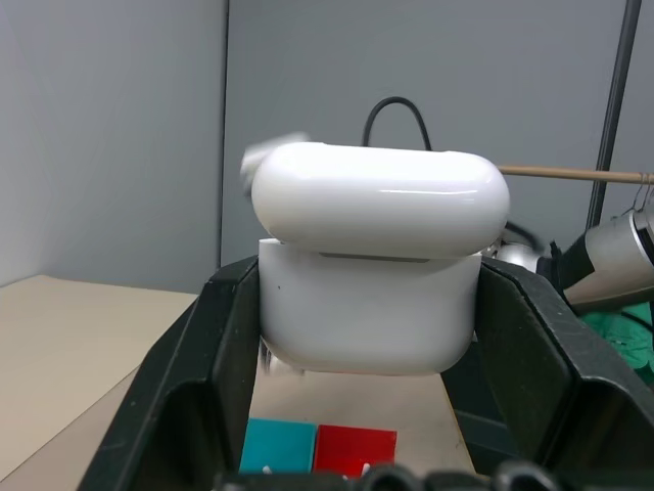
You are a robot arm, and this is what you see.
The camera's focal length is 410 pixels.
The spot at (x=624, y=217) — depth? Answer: 0.300 m
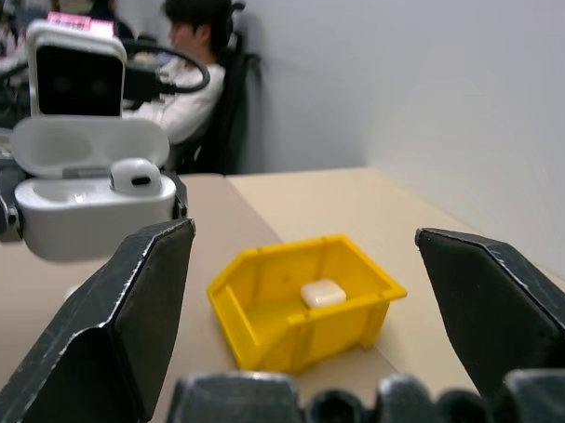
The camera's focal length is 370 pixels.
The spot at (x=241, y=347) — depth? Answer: 0.333 m
